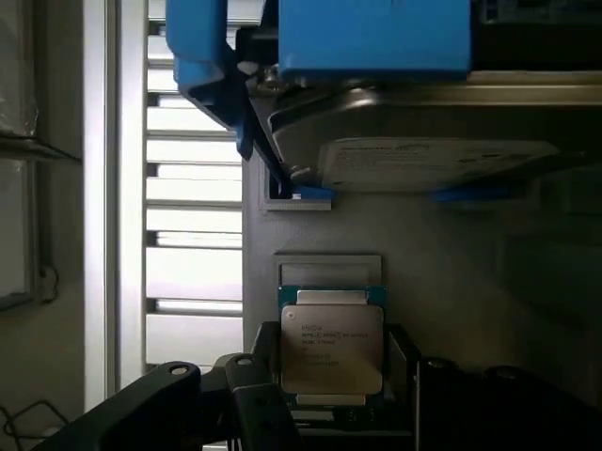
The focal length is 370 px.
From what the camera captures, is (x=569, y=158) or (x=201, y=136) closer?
(x=569, y=158)

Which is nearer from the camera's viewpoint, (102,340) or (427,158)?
(427,158)

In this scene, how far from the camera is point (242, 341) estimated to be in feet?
0.707

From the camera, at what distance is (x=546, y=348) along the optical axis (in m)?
0.203

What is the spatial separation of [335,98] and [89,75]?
0.203 m

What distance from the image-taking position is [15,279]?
3.190 ft

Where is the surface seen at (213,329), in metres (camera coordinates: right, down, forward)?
(-0.050, 0.058, 0.216)

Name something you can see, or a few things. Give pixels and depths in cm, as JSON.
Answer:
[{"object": "cpu", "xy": [331, 346], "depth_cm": 14.0}]

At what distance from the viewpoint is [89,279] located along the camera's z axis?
21.4 centimetres

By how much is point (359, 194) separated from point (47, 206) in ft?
3.753

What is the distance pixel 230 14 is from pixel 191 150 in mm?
80

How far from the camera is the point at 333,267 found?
0.196 metres

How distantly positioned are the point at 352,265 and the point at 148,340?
12.8 centimetres

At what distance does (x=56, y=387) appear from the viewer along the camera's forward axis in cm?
109.3

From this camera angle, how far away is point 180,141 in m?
0.212

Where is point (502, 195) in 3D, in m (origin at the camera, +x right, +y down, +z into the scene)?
(0.095, -0.016, 0.172)

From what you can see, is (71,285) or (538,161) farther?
(71,285)

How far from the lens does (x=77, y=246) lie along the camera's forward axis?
41.74 inches
